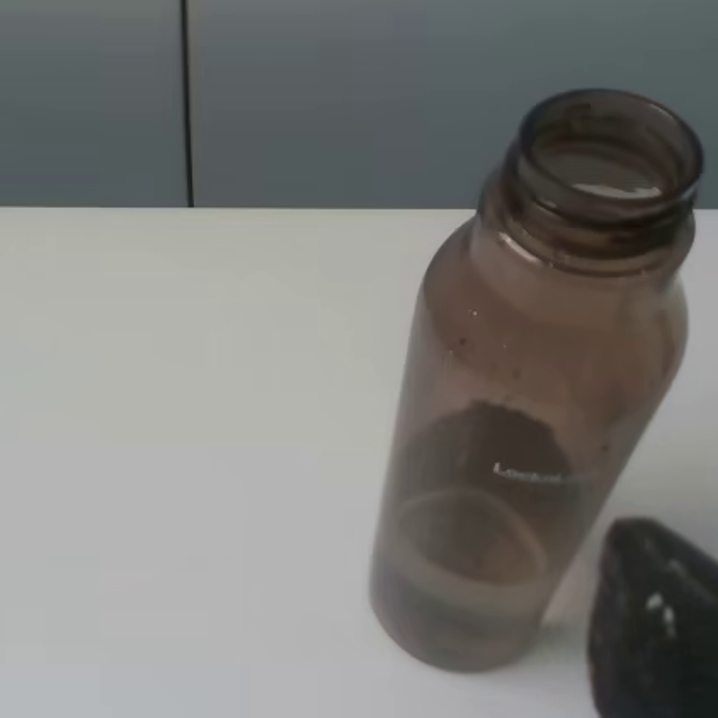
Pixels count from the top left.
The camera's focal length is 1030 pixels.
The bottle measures 0.063m across.
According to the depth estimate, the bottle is 0.249m from the camera.
